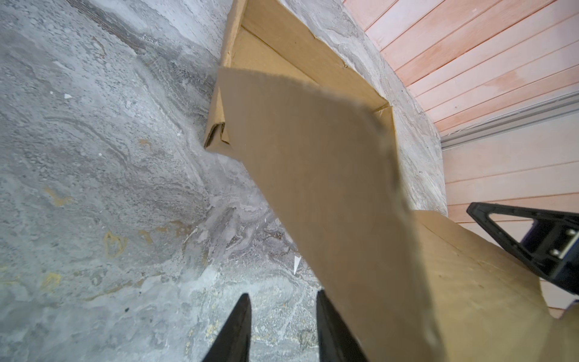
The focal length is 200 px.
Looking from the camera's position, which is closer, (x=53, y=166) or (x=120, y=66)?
(x=53, y=166)

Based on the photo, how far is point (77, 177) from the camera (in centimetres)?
13.8

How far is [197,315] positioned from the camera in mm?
166

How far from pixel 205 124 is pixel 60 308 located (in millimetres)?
158

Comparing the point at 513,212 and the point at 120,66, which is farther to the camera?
the point at 513,212

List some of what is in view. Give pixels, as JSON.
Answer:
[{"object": "lid panel", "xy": [329, 188]}]

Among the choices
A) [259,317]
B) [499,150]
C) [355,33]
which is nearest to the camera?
[259,317]

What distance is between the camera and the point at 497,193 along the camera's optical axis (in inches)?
22.62

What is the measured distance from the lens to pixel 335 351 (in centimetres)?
6.2

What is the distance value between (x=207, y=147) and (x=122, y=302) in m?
0.127

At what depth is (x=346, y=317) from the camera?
0.071 meters

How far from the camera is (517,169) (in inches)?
21.92

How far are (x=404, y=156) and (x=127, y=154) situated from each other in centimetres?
51.3

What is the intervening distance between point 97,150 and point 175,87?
0.267 ft

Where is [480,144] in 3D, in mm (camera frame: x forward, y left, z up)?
(631, -614, 122)

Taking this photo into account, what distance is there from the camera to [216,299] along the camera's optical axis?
0.581ft

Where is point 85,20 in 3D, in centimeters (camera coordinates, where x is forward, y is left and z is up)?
(15.6, 15.1, 11.9)

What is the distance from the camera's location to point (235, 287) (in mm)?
189
